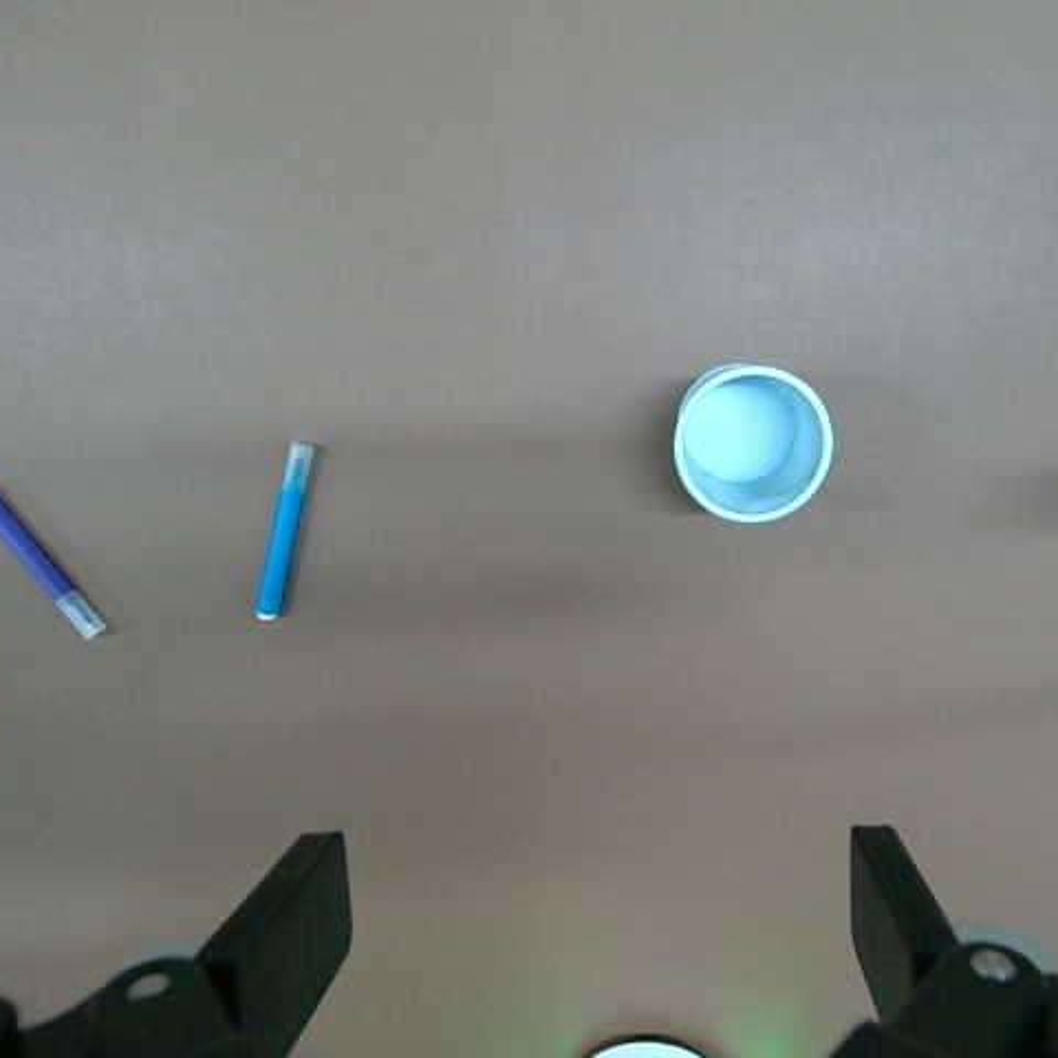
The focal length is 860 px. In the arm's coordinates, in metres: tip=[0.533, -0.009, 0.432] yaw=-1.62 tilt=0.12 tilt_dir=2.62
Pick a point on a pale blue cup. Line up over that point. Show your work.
Pale blue cup: pixel (752, 441)
Where the gripper would land: (669, 479)
Error right in the image ~ 0.056 m
Error up in the image ~ 0.026 m
Image right, in the arm's axes = (cos(yaw), sin(yaw)) = (cos(-1.62), sin(-1.62)) = (-0.049, -0.999)
Image up, in the arm's axes = (-sin(yaw), cos(yaw)) = (0.999, -0.049)
Move = error right * image right + error up * image up = 0.056 * (-0.049, -0.999) + 0.026 * (0.999, -0.049) = (0.023, -0.057) m
New position = tip + move = (0.533, -0.009) + (0.023, -0.057) = (0.556, -0.066) m
Length of the move = sqrt(0.023**2 + (-0.057)**2) = 0.061 m
Lined up to begin with (within 0.02 m)? 0.061 >= 0.02, so no
